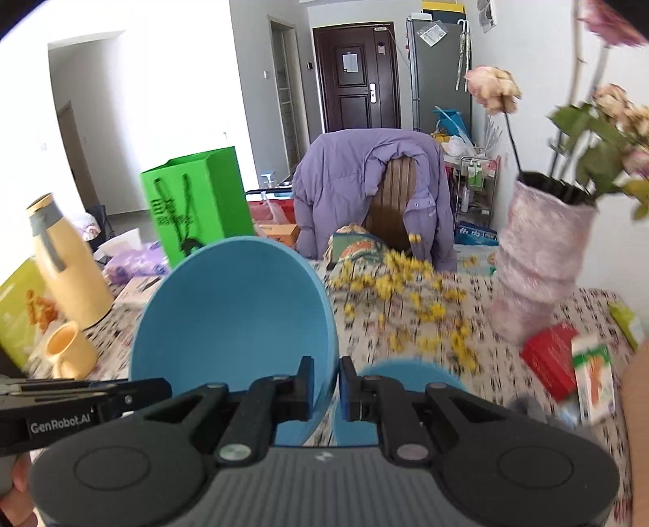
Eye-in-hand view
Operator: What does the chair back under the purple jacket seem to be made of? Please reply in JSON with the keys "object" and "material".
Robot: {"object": "chair back", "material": "wood"}
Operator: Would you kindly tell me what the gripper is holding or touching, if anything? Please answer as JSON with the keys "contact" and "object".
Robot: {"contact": true, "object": "large blue bowl"}
Operator: Would the surface at (204, 142) be more than 1500 millimetres from the camera in this shot? (Y/N)
Robot: Y
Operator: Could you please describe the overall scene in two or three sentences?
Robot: A cluttered table with a patterned cloth stands in a white-walled home, holding household items such as a tan jug, a mug, a green bag, blue plastic ware, yellow blossoms and a vase of flowers. Behind it, a purple jacket hangs over a chair, with a dark door and a grey fridge further back. A black gripper fills the bottom of the view.
Operator: What is the depth value of the bowl @ (235, 308), in mm?
Robot: 188 millimetres
Operator: Of the surface at (448, 258) and the surface at (307, 494), which one is farther from the camera?
Robot: The surface at (448, 258)
Operator: How much distance separates the camera from the surface at (271, 61), in mm?
Robot: 2488 millimetres
